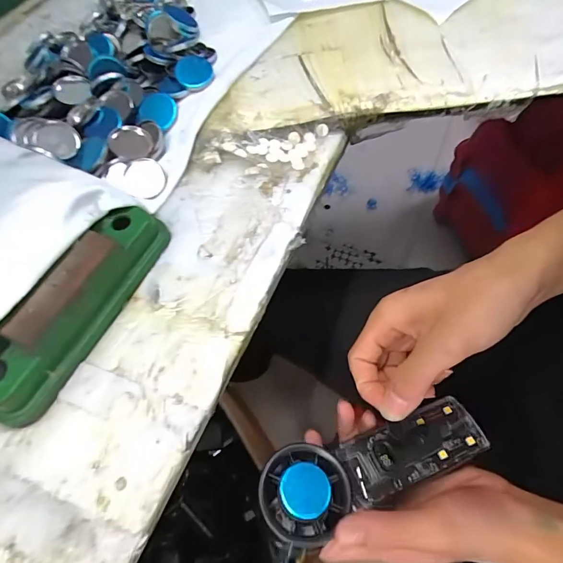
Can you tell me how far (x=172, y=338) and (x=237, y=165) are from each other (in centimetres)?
14.8

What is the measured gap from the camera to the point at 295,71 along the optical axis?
332 millimetres

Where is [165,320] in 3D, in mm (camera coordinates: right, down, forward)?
(-76, 26, 247)

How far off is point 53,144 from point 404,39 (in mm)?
314

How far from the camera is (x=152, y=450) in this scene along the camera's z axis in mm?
214

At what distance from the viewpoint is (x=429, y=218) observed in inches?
47.36

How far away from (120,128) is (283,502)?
0.292 meters

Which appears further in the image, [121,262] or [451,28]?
[451,28]

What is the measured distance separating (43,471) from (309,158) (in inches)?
10.78

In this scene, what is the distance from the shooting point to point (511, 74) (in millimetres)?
333

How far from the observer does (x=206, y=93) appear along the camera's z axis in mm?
319

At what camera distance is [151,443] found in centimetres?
21.5

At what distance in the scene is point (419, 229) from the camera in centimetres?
120.8

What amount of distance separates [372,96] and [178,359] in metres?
0.262

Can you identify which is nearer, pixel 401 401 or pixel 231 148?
pixel 401 401

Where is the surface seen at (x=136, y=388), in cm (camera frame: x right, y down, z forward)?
(-8.7, 6.4, 22.7)

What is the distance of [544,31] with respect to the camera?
14.18 inches

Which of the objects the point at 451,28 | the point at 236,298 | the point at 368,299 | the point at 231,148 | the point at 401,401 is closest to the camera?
the point at 401,401

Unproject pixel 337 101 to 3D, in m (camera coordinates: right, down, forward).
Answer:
(0.047, -0.150, 0.315)

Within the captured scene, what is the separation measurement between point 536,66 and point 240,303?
1.107ft

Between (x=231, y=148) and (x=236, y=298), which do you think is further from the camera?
(x=231, y=148)

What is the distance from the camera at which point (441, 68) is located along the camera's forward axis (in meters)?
0.328

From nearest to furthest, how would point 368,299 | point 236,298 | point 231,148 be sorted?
point 236,298 < point 231,148 < point 368,299
